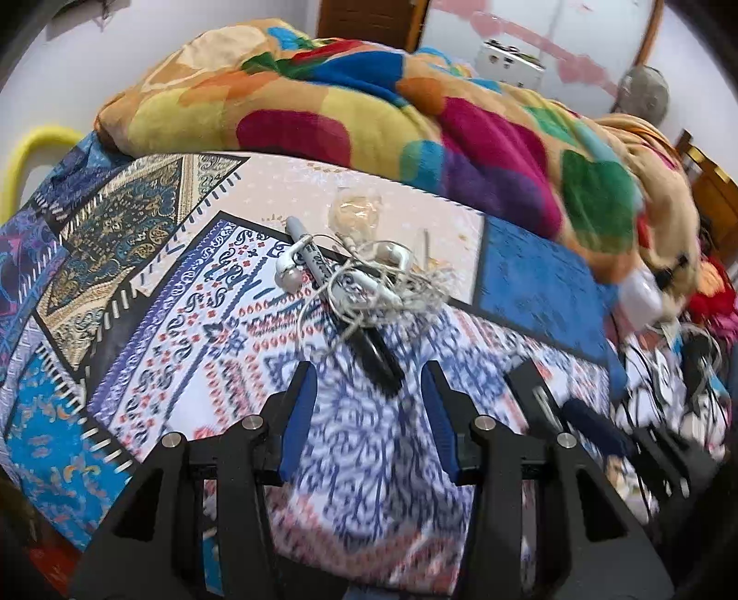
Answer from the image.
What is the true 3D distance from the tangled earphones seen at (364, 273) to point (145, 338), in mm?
141
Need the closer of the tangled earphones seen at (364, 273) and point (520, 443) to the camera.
point (520, 443)
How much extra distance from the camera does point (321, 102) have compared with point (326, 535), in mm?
158
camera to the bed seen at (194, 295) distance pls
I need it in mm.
150
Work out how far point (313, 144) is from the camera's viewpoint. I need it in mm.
264
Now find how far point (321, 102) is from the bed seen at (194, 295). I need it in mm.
243
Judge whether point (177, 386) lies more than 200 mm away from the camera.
Nope
